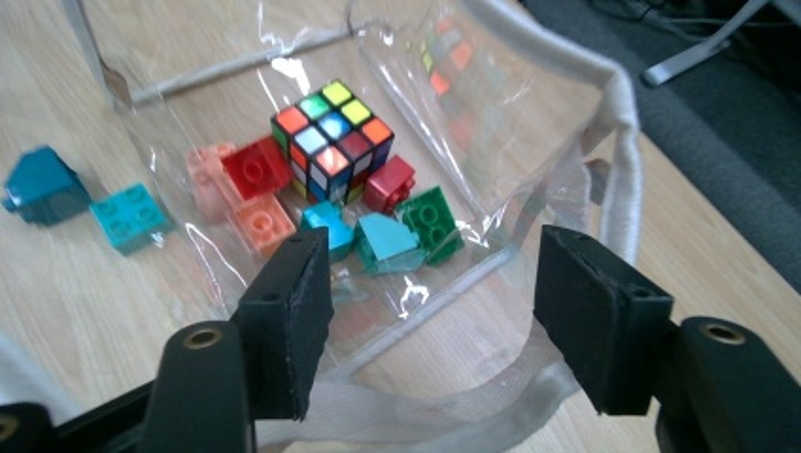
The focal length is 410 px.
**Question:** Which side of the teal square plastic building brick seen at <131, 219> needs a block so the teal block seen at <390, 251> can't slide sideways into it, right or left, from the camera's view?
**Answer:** right

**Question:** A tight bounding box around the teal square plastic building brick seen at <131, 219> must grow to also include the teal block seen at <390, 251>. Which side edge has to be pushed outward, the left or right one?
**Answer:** right

